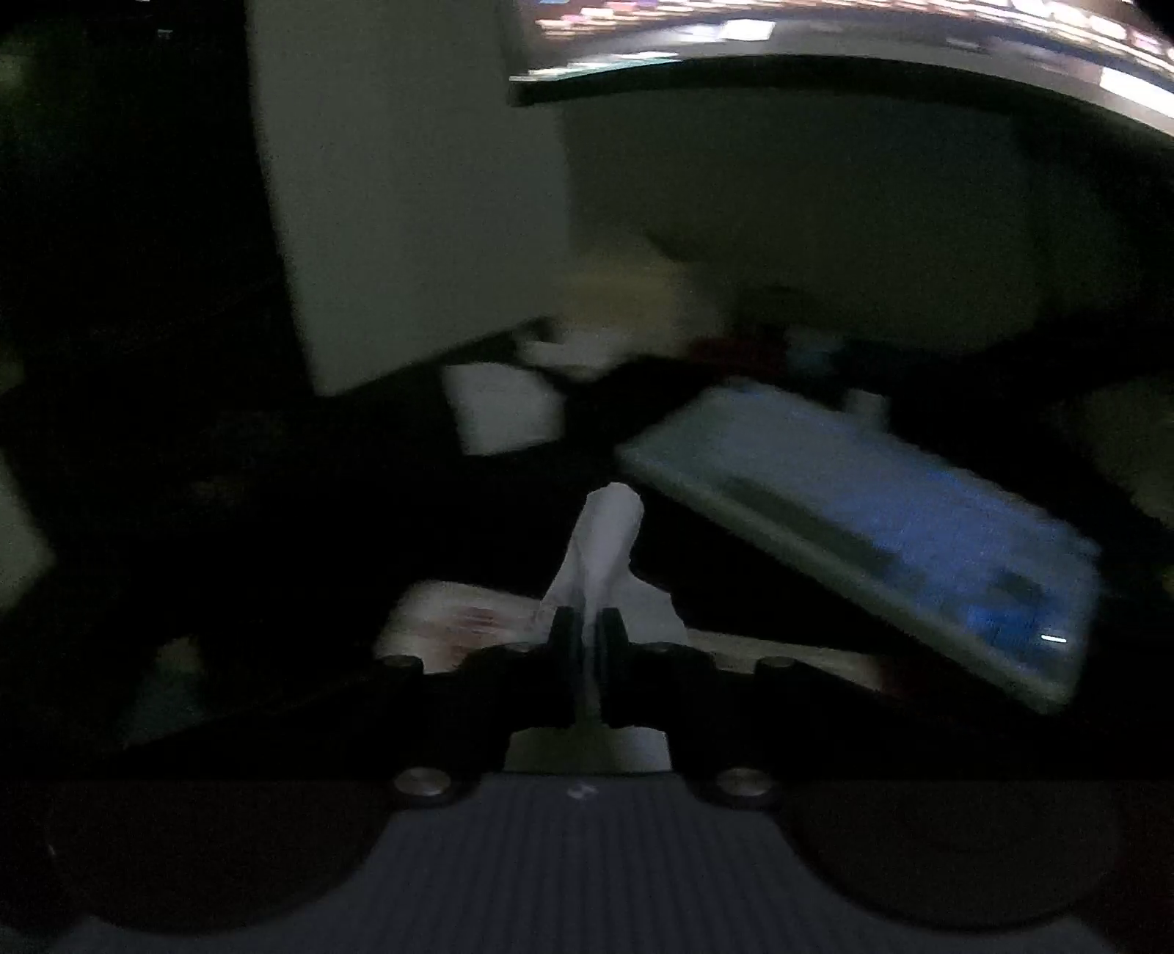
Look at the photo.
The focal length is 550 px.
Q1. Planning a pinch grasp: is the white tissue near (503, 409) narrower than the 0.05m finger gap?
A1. no

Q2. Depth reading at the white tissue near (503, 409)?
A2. 0.432m

